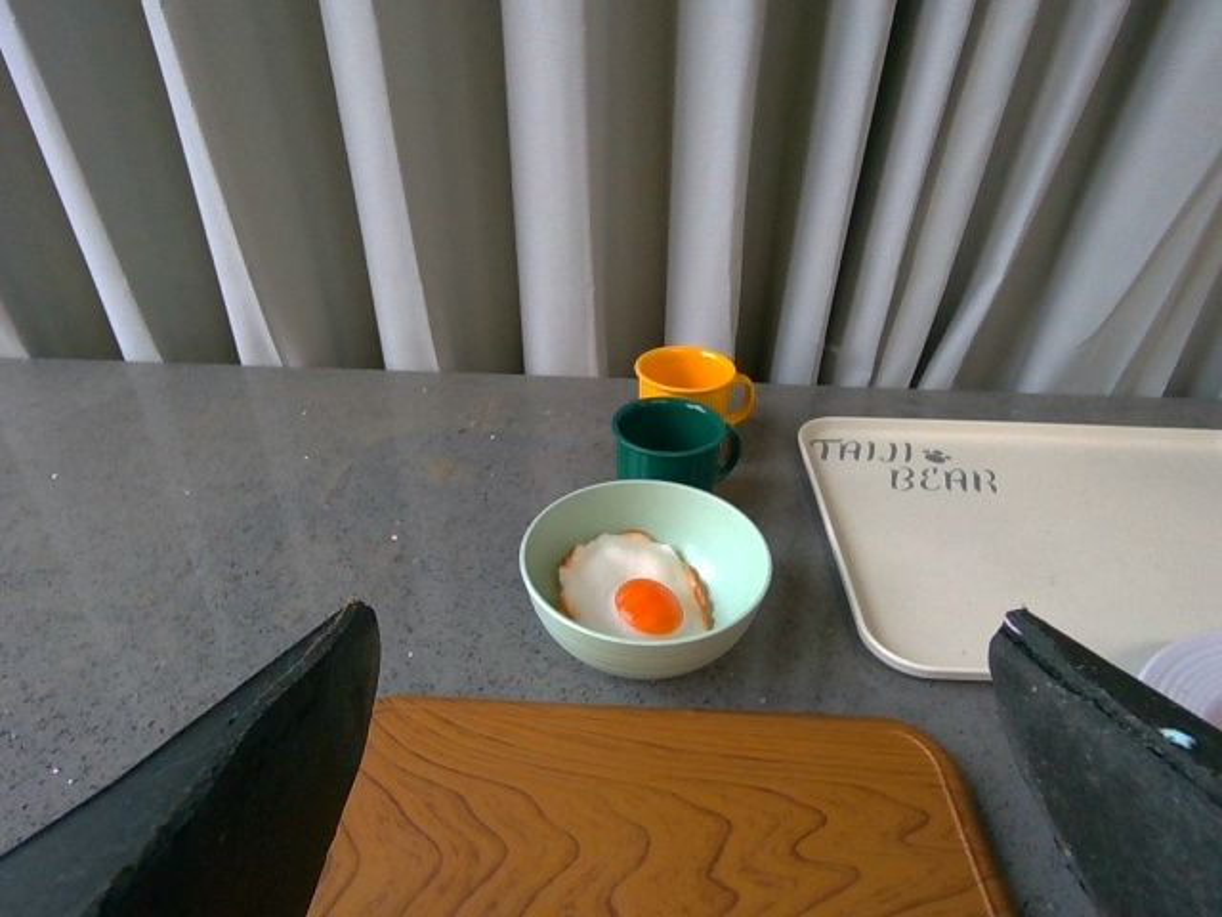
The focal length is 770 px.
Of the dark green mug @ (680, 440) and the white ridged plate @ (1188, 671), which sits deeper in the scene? The dark green mug sits farther back.
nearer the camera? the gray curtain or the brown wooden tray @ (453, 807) The nearer one is the brown wooden tray.
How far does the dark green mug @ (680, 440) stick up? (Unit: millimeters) Its top is 67 mm up.
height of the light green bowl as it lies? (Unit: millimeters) It's 52 mm tall.
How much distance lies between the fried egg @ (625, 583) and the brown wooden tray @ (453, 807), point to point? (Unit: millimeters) About 144 mm, straight-line.
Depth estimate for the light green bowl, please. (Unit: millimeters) About 420 mm from the camera.
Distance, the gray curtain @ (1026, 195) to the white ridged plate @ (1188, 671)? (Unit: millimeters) About 378 mm.
